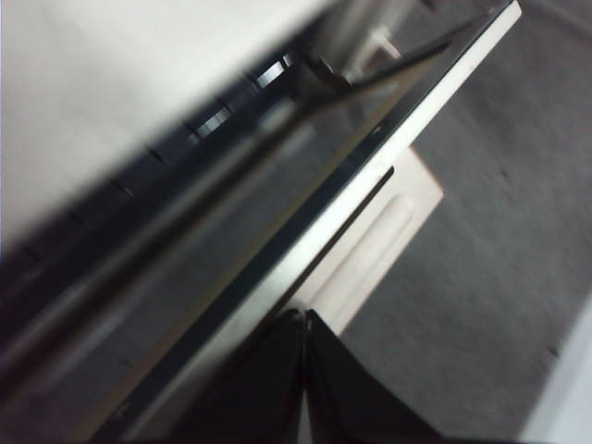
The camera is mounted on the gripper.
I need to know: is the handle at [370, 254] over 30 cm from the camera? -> No.
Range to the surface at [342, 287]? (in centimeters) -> 13.7 cm.
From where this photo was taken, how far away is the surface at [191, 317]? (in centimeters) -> 10.7 cm.
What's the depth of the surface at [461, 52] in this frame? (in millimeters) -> 128 mm.
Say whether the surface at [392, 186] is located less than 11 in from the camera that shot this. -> Yes.
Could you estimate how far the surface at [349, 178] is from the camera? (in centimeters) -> 11.0 cm.
